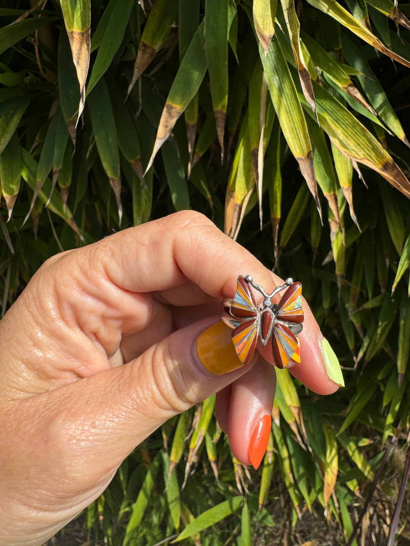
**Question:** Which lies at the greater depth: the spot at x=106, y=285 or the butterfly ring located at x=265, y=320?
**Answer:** The spot at x=106, y=285

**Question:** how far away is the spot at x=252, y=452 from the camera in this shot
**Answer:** 207 millimeters

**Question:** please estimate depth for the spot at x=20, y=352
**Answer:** 204 millimeters

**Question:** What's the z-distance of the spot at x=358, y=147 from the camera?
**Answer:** 218 millimeters

